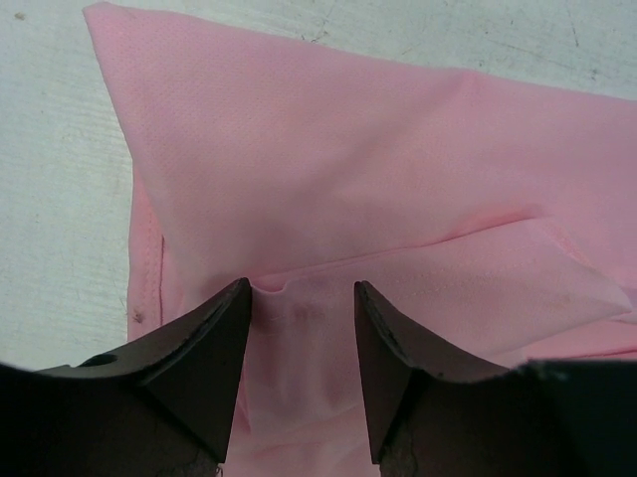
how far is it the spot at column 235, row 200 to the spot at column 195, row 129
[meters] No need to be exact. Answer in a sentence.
The actual distance between the spot at column 235, row 200 and the spot at column 195, row 129 is close to 0.03m.

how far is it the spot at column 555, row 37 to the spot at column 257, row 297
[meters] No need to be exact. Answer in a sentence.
The actual distance between the spot at column 555, row 37 and the spot at column 257, row 297 is close to 0.18m.

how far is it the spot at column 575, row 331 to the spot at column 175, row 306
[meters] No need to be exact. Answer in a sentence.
The actual distance between the spot at column 575, row 331 and the spot at column 175, row 306 is close to 0.19m.

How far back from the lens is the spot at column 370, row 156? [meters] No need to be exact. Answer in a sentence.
The z-distance from the camera to the spot at column 370, row 156 is 0.17m.

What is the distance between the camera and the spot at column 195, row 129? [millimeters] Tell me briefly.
The spot at column 195, row 129 sits 153mm from the camera.

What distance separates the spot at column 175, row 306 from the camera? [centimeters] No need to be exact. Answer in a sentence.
The range from the camera to the spot at column 175, row 306 is 17cm.

